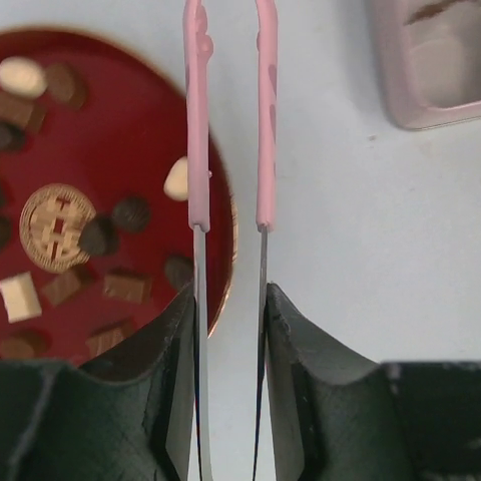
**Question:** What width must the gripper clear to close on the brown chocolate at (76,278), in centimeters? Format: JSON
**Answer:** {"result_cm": 2.0}

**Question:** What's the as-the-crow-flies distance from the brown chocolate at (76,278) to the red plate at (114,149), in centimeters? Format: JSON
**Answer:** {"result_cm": 10.5}

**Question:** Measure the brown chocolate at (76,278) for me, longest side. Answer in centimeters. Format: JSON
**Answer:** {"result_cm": 4.0}

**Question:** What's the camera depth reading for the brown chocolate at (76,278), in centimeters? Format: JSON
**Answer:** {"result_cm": 30.5}

